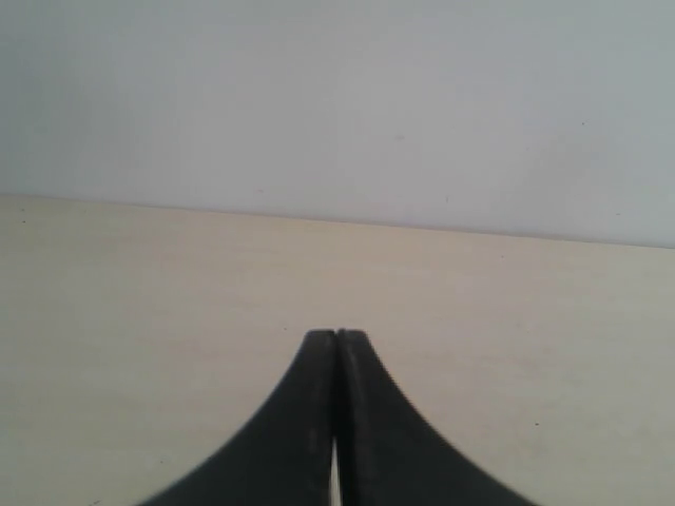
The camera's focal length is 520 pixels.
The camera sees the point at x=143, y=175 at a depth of 0.67 meters.
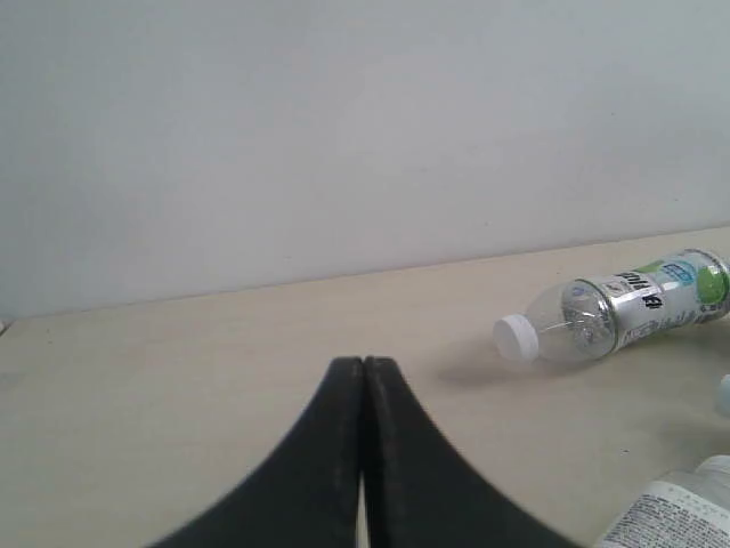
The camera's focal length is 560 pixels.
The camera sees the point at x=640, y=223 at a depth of 0.74 meters.
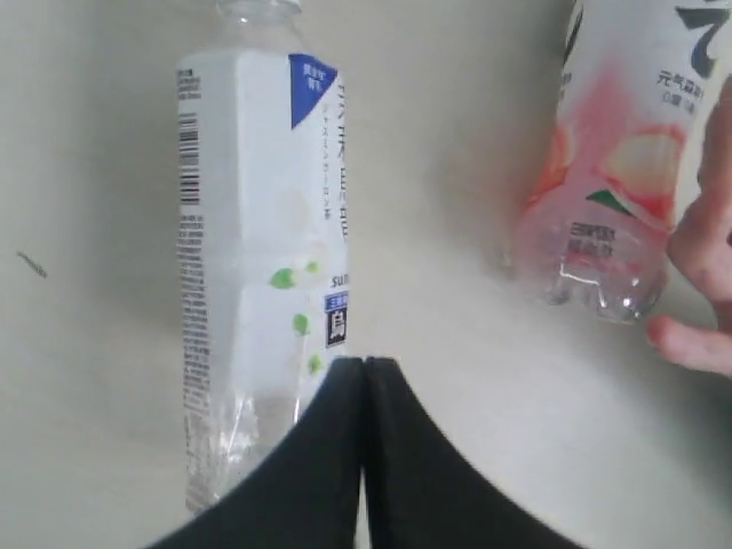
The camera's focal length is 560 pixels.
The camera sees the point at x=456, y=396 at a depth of 0.29 meters.
